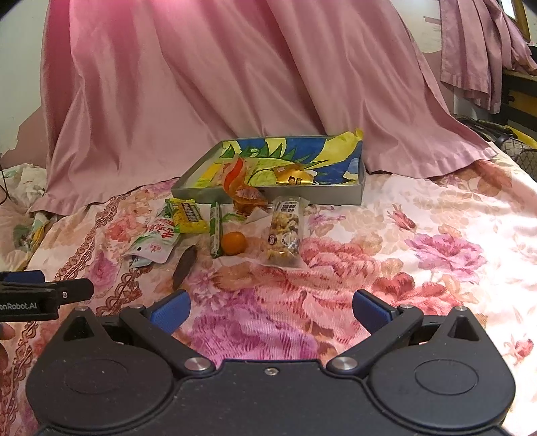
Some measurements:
What is the distance between the gold packet at pixel (x=294, y=174) and the item at pixel (x=284, y=236), measured point to point? Reply in plain English.
The estimated distance from the item at pixel (x=284, y=236) to the gold packet at pixel (x=294, y=174) is 177 mm.
If I'm looking through this camera, how far away is the yellow-green bar at pixel (x=188, y=215)? Reply in plain English.
The depth of the yellow-green bar at pixel (x=188, y=215) is 388 mm.
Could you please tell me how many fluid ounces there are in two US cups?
Two US cups equal 16 US fluid ounces.
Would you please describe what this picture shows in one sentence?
Black gripper fingers reach toward several small items, including colourful packets and a round orange object, lying on a floral cloth in front of a grey tray and a pink drape.
Please tell me the depth of the item at pixel (x=284, y=236) as seen from the camera. Reply in plain English.
From where the picture was taken, the item at pixel (x=284, y=236) is about 298 mm away.
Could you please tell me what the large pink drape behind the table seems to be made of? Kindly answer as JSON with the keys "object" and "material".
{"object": "pink drape", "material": "fabric"}
Tell me if the item at pixel (x=284, y=236) would slide into a 30 mm opening without touching the sides.
No.
